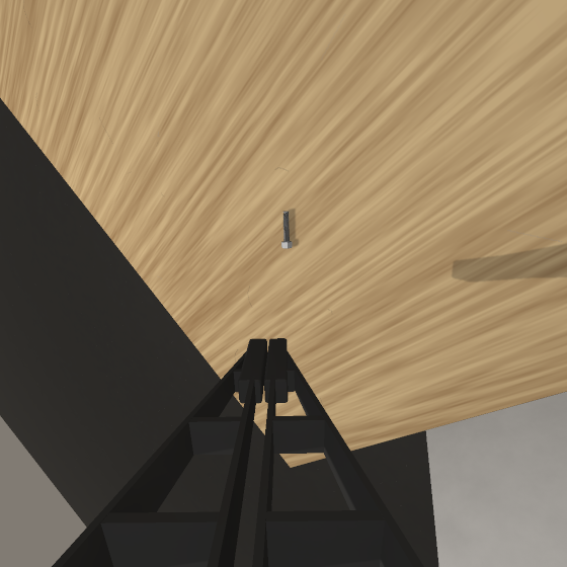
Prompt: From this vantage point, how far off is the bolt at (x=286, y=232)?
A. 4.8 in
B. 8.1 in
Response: B

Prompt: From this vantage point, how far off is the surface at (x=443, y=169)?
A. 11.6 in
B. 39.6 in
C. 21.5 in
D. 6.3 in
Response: D

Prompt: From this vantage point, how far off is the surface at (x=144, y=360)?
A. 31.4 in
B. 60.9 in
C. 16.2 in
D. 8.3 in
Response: B

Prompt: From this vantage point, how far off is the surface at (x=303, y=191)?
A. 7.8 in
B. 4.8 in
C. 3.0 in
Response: A

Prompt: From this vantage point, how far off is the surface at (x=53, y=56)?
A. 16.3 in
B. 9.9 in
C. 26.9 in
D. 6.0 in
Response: B

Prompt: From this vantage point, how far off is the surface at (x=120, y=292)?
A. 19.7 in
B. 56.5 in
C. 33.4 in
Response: B

